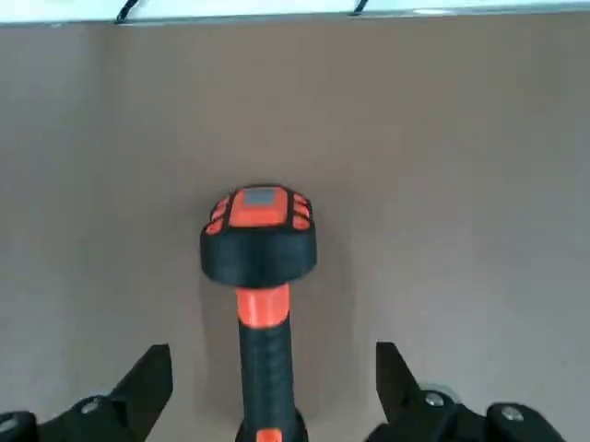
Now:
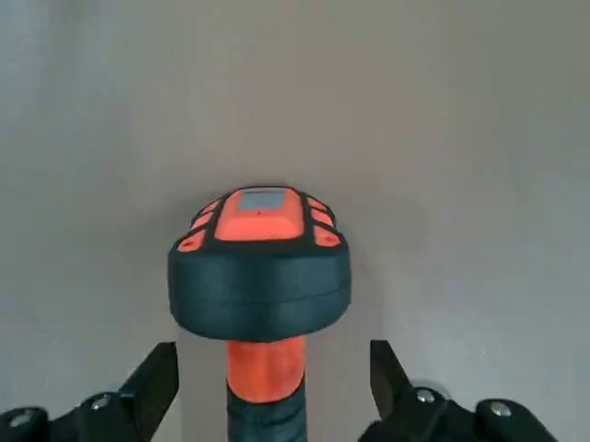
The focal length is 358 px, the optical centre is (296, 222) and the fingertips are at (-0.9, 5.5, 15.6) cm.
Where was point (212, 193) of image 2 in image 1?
[223, 190]
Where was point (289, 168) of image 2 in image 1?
[280, 170]
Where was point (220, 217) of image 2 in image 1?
[231, 210]
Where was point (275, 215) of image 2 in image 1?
[268, 209]
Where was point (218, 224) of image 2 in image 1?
[230, 215]
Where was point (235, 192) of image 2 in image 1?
[240, 191]
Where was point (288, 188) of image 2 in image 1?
[279, 187]
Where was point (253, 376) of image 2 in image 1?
[255, 310]
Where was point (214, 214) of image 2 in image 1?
[227, 208]
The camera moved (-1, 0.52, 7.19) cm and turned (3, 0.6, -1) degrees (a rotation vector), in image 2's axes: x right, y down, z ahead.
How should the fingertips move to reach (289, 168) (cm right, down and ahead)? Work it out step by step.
Same point in image 1: (280, 170)
Lens distortion: small
Without the rotation = (280, 170) rotated by (-3, -0.6, 1) degrees = (277, 189)
Shift in y = 189 - 168 = 21 px
Pixels from centre = 189 - 222 = -33 px
Depth = (focal length * move down - pixels from centre * move ahead) / shift = (358 * 0.52 - (-33) * 7.19) / 21 = (186.16 - (-237.27)) / 21 = 423.43 / 21 = 20.2 cm
Right of the camera = (x - centre x) * depth / focal length = (289 - 296) * 20.2 / 358 = -0.4 cm
Down from the camera = (y - centre y) * depth / focal length = (168 - 222) * 20.2 / 358 = -3.0 cm
From the fingertips = (right, down, depth) - fingertips = (-0.4, -3.0, 20.2) - (-0.9, 5.5, 15.6) = (0.5, -8.5, 4.6) cm
Would closing now pinch that exact spot? no
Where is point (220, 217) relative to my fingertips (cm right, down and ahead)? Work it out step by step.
Same point in image 1: (231, 210)
Lens distortion: small, but the parallax is too slight for a reliable depth
Estimated depth ~ 14.5 cm
Right of the camera = (x - centre x) * depth / focal length = (220 - 296) * 14.5 / 358 = -3.1 cm
Down from the camera = (y - centre y) * depth / focal length = (217 - 222) * 14.5 / 358 = -0.2 cm
From the fingertips = (right, down, depth) - fingertips = (-3.1, -0.2, 14.5) - (-0.9, 5.5, 15.6) = (-2.2, -5.7, -1.1) cm
Would closing now pinch that exact spot? no
